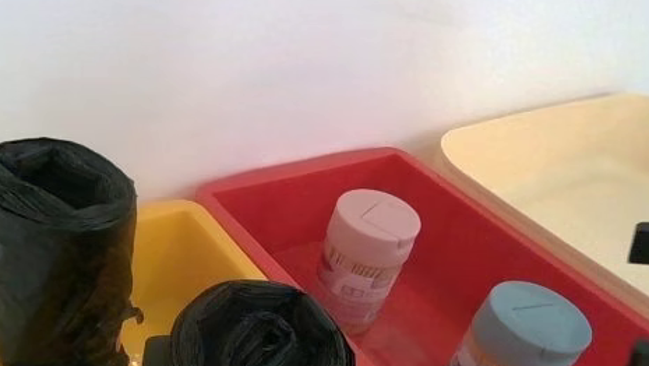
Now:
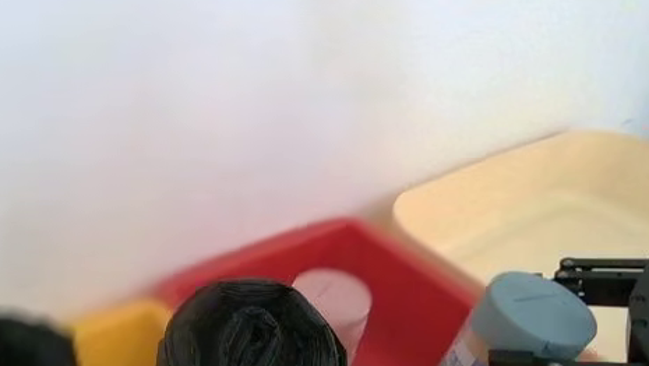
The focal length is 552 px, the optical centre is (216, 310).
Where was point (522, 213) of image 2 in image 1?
[561, 174]
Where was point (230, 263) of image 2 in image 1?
[273, 175]
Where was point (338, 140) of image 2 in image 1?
[398, 56]
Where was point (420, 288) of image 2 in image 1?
[467, 223]
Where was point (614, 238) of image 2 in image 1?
out of view
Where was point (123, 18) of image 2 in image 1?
out of view
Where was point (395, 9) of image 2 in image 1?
out of view
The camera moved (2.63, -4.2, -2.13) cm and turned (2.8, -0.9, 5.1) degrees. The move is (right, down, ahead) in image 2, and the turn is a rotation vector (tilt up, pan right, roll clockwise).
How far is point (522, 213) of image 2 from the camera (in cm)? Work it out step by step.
Match in image 1: (561, 174)
Lens distortion: small
With the camera's turn undone = (561, 174) rotated by (-2.8, 0.9, -5.1) degrees = (557, 171)
Parallax in y = 171 - 213 = -42 px
Pixels from centre = 171 - 310 = -139 px
Depth = (focal length * move down - pixels from centre * move ahead) / parallax = (552 * (-4.2) - (-139) * (-2.13)) / (-42) = (-2318.4 - 296.07) / (-42) = -2614.47 / (-42) = 62.2 cm
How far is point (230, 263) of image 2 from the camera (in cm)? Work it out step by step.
Match in image 1: (273, 175)
Lens distortion: small
With the camera's turn undone = (273, 175) rotated by (-2.8, 0.9, -5.1) degrees = (270, 198)
Parallax in y = 198 - 263 = -65 px
Pixels from centre = 198 - 310 = -112 px
Depth = (focal length * move down - pixels from centre * move ahead) / parallax = (552 * (-4.2) - (-112) * (-2.13)) / (-65) = (-2318.4 - 238.56) / (-65) = -2556.96 / (-65) = 39.3 cm
